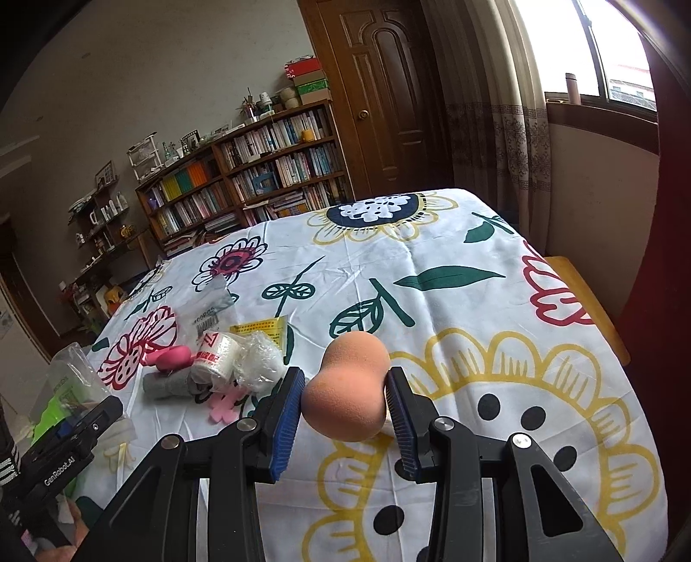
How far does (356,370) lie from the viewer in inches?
4.29

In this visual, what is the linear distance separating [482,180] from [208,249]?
157.3cm

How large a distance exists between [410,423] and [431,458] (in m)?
0.014

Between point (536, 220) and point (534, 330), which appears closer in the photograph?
point (534, 330)

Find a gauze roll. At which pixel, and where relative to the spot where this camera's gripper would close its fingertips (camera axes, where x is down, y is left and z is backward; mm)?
[216,355], offset (5, 109, -69)

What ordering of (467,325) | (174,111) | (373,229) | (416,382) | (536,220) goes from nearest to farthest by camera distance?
(416,382)
(467,325)
(373,229)
(536,220)
(174,111)

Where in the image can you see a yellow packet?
[264,329]

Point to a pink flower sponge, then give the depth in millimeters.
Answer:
[225, 407], 196 millimeters

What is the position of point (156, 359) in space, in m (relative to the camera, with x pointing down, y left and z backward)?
(0.056, 0.196, -0.218)

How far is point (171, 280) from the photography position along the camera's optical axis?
1.444ft

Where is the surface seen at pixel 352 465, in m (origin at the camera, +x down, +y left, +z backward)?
(0.100, -0.003, -0.145)

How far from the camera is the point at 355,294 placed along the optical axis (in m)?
0.268

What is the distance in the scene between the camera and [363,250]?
1.080 feet

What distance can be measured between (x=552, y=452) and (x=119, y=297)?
3169 mm

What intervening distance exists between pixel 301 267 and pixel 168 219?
2.064 m

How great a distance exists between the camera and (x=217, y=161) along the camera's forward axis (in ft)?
4.756

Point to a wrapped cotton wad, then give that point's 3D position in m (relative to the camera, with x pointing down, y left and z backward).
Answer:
[259, 368], at (0.047, 0.066, -0.188)

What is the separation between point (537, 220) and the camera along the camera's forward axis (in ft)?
3.653

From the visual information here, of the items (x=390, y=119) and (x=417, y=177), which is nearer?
(x=390, y=119)

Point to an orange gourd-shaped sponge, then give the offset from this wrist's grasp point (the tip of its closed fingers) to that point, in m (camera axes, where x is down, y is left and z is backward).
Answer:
(350, 385), offset (-0.005, 0.000, 0.028)

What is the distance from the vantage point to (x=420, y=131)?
1582mm

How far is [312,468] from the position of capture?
0.485 feet
